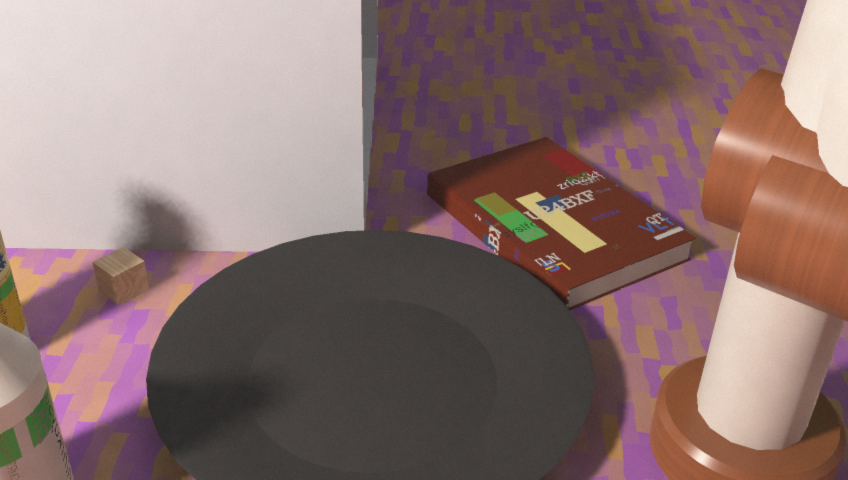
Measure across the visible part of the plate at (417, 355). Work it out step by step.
Actual size ≈ 26.2 cm
Edge pixels: (151, 355), (590, 355)
Size in the image = 590 - 151 = 439 px
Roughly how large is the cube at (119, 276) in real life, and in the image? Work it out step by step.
Actual size ≈ 3.5 cm
Edge pixels: (98, 287), (144, 264)
Size in the image = √((144 - 98)² + (287 - 264)²) = 51 px
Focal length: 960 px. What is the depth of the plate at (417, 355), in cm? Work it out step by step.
Depth = focal length × actual size / size in the image = 960 × 26.2 / 439 = 57.3 cm
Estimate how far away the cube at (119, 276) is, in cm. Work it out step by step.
Depth = focal length × actual size / size in the image = 960 × 3.5 / 51 = 65.9 cm
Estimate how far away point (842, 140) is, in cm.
39.9
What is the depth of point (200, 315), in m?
0.610
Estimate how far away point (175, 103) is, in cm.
63.0
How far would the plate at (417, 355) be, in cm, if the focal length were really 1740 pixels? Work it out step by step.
Depth = focal length × actual size / size in the image = 1740 × 26.2 / 439 = 103.8 cm
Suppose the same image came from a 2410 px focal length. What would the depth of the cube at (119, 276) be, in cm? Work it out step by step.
Depth = focal length × actual size / size in the image = 2410 × 3.5 / 51 = 165.4 cm
